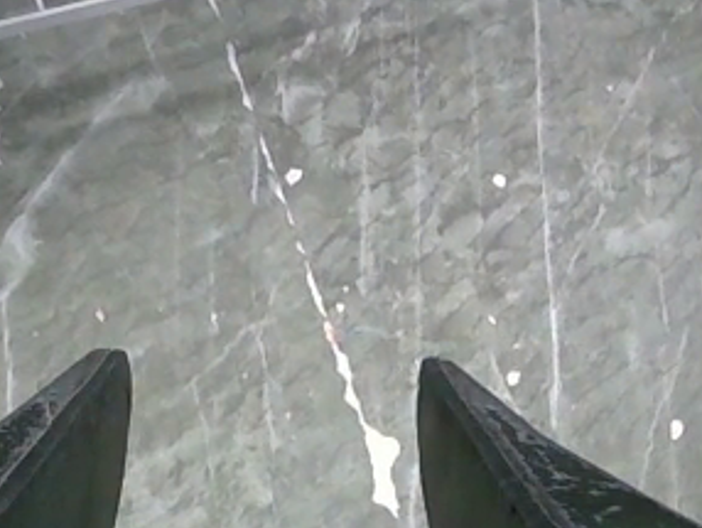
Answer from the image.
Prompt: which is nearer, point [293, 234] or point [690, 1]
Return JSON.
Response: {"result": "point [293, 234]"}

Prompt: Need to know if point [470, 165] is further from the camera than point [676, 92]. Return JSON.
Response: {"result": false}

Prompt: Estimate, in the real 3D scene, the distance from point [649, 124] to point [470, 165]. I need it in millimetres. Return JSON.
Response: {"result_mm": 128}

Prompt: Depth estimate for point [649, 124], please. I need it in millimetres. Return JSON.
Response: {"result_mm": 535}

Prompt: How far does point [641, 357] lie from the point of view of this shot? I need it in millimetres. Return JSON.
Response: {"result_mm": 503}

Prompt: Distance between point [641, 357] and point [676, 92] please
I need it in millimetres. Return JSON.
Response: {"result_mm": 155}

